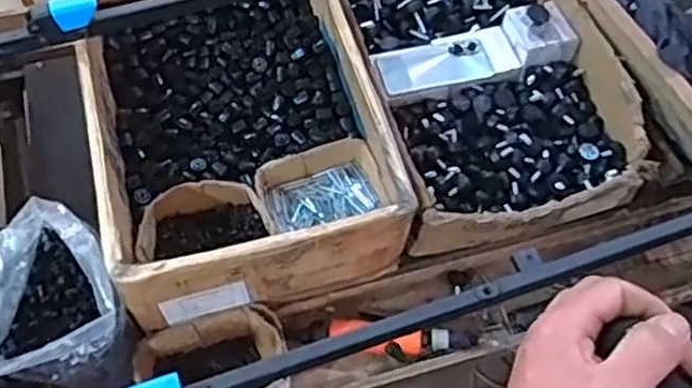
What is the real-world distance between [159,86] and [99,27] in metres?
0.13

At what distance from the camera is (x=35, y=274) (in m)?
0.82

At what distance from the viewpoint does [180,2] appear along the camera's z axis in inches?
42.86

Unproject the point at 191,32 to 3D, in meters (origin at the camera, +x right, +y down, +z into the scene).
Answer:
(-0.241, -0.253, 1.095)

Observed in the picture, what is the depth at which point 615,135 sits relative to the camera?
101.8 cm

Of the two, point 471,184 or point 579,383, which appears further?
point 471,184

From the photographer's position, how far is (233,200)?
95.7 cm

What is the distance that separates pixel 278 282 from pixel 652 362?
1.680 feet

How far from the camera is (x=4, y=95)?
3.709 feet

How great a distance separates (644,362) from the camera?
41.6cm

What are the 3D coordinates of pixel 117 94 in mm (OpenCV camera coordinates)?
(-335, -147, 1037)

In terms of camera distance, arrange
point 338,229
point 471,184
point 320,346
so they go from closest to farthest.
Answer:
point 320,346 → point 338,229 → point 471,184

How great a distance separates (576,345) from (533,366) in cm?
2.9

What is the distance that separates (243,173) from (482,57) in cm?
39.1

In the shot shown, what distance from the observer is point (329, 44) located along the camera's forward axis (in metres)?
1.04

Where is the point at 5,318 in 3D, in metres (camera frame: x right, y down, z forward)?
(-0.373, 0.135, 0.794)

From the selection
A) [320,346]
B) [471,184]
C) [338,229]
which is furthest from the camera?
[471,184]

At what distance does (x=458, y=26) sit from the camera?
1117mm

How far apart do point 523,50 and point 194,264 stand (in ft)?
1.88

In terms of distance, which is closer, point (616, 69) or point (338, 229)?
point (338, 229)

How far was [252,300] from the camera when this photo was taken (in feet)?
2.89

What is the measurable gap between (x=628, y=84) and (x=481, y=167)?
0.720ft
